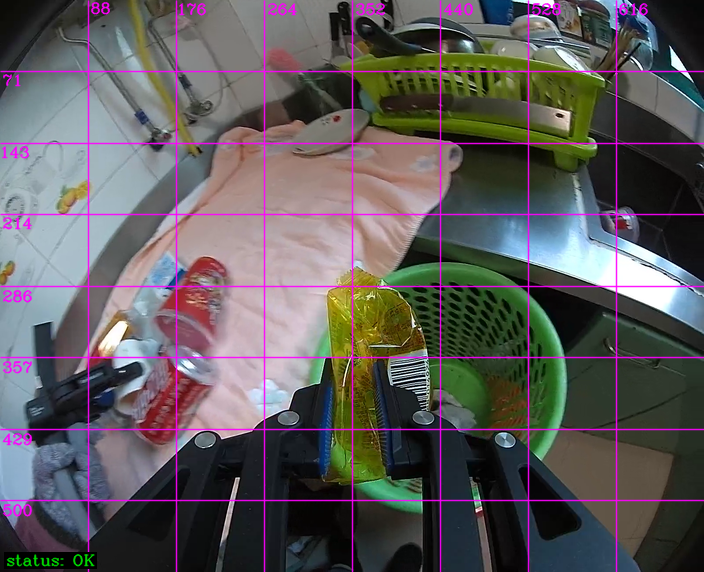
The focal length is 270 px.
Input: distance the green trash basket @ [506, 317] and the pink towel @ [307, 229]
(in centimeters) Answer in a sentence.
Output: The distance from the green trash basket @ [506, 317] to the pink towel @ [307, 229] is 28.4 centimetres.
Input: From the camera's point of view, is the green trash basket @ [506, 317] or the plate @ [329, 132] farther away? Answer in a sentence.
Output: Of the two, the plate @ [329, 132] and the green trash basket @ [506, 317], the farther is the plate.
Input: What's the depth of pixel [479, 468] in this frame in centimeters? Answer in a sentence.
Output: The z-distance from the camera to pixel [479, 468] is 6.2 centimetres.
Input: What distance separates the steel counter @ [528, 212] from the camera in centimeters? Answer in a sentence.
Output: The steel counter @ [528, 212] is at a depth of 27.9 centimetres.
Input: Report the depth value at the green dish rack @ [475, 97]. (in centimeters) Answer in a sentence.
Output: The distance between the camera and the green dish rack @ [475, 97] comes out to 27.4 centimetres.
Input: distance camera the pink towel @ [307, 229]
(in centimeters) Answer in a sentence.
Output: Relative to the camera, the pink towel @ [307, 229] sits at a depth of 35.8 centimetres.
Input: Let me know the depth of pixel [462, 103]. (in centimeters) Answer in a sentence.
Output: Pixel [462, 103] is at a depth of 29.2 centimetres.
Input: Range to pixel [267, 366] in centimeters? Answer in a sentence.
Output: The distance from the camera to pixel [267, 366] is 26.5 centimetres.
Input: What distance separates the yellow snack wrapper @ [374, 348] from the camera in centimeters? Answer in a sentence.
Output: The distance between the lens and the yellow snack wrapper @ [374, 348] is 12.6 centimetres.
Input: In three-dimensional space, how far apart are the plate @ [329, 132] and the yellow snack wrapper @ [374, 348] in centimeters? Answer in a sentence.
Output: A string stretched from the plate @ [329, 132] to the yellow snack wrapper @ [374, 348] would measure 56.0 centimetres.
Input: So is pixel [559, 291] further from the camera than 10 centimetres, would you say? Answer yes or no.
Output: Yes.
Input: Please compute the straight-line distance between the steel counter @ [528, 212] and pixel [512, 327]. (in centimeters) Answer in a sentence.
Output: The distance of the steel counter @ [528, 212] from pixel [512, 327] is about 15.0 centimetres.
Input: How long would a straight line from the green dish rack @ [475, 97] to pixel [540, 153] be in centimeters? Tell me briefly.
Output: Straight-line distance, the green dish rack @ [475, 97] to pixel [540, 153]: 16.9 centimetres.
